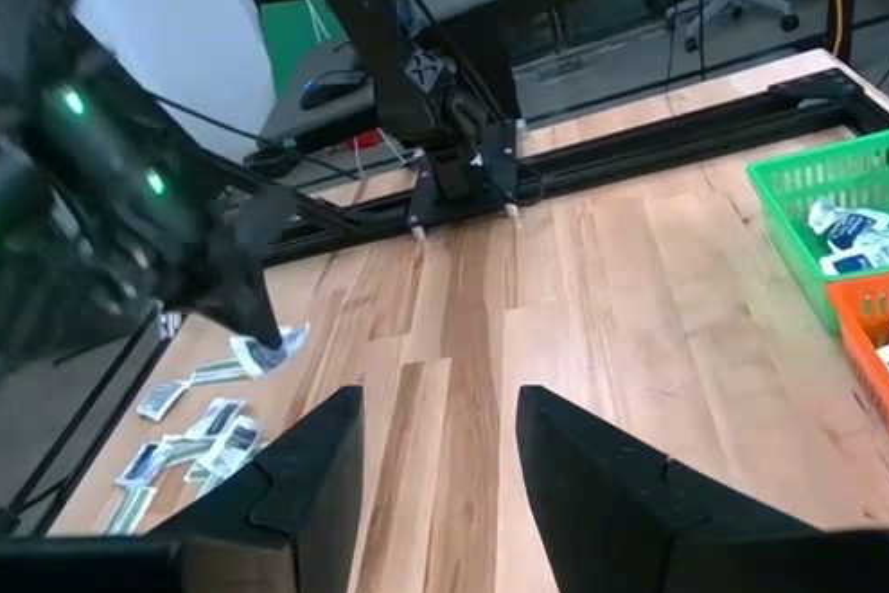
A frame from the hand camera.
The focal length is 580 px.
Input: Along the approach vector, what's the offset from the TCP to the orange basket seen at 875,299, in cm? Answer in a sentence.
Output: In the pointing direction, the distance still to close between the jaws and the orange basket is 21.0cm.
Input: Is the orange basket to the gripper's left or to its right? Answer in a sentence.
Output: The orange basket is positioned to the gripper's right.
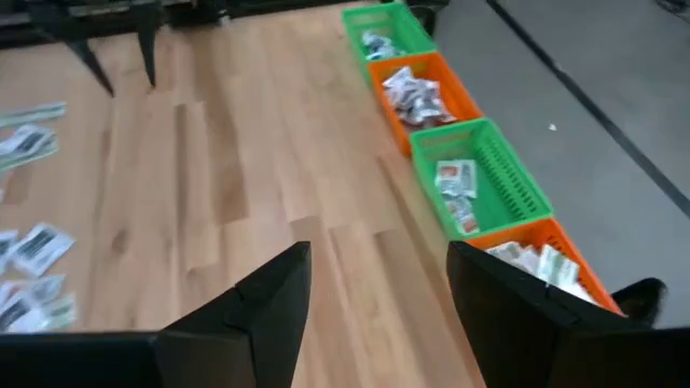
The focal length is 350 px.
Input: Along the approach vector, what's the offset from the TCP to the orange basket seen at 542,232, in cm? Answer in a sentence.
Output: In the pointing direction, the distance still to close between the jaws and the orange basket seen at 542,232 is 24.4cm.
Input: Is the orange basket seen at 542,232 to the gripper's left or to its right? Answer in a sentence.
Output: The orange basket seen at 542,232 is positioned to the gripper's right.
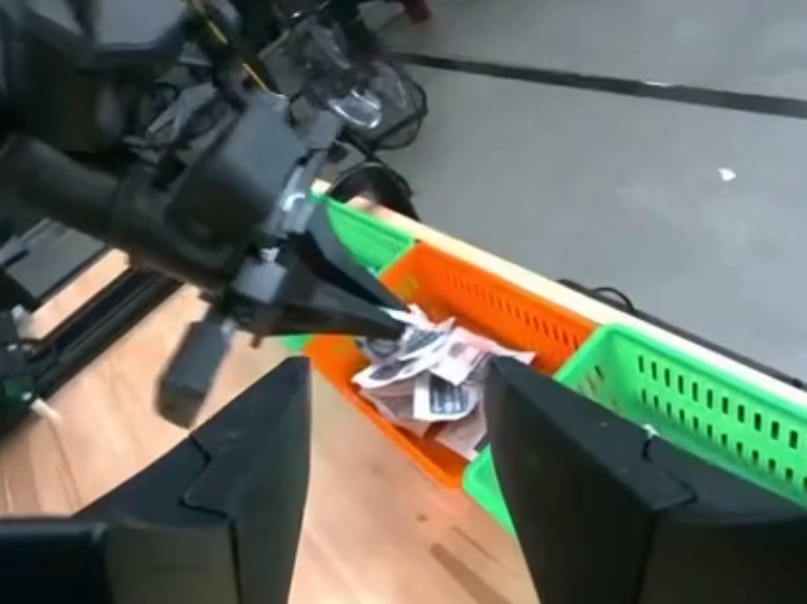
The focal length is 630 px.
Input: Along the approach vector, what's the offset from the TCP to the green basket seen at 763,437, in cm? Answer in a sentence.
Output: In the pointing direction, the distance still to close between the jaws and the green basket seen at 763,437 is 12.9cm.
Input: Is the orange basket seen at 433,278 to the gripper's left or to its right? Answer in a sentence.
Output: The orange basket seen at 433,278 is positioned to the gripper's right.
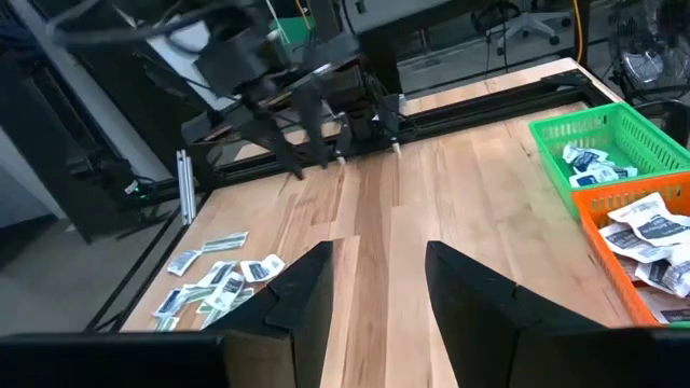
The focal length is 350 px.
Input: Along the approach vector, what's the offset from the TCP to the orange basket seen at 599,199, in cm? Answer in a sentence.
Output: In the pointing direction, the distance still to close between the jaws and the orange basket is 22.4cm.
Input: Is the orange basket to the gripper's left or to its right? Answer in a sentence.
Output: The orange basket is positioned to the gripper's right.
